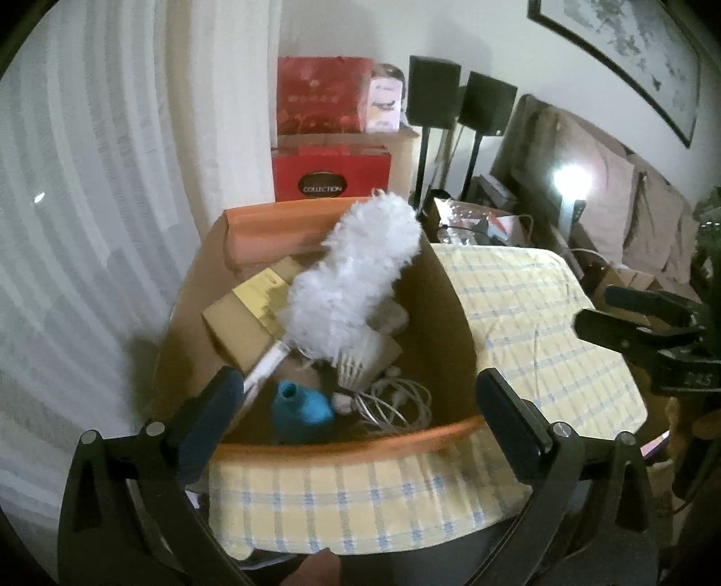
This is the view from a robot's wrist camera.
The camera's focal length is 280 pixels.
**Question:** Measure how much further back the spot at (512, 92) is relative to the spot at (350, 237). (Unit: cm) Roughly is fine.
**Answer:** 42 centimetres

**Question:** Estimate, in the real 3D scene, the distance from the spot at (214, 329) to the spot at (350, 237). (Unit: cm) Roughly is fine.
**Answer:** 16 centimetres

**Question:** camera to the spot at (214, 329) distance pls
(Unit: cm) Roughly is fine.
**Answer:** 24 centimetres

**Question:** Which is closer to the camera if you compare the spot at (363, 238) and the spot at (510, 110)?
**Answer:** the spot at (363, 238)

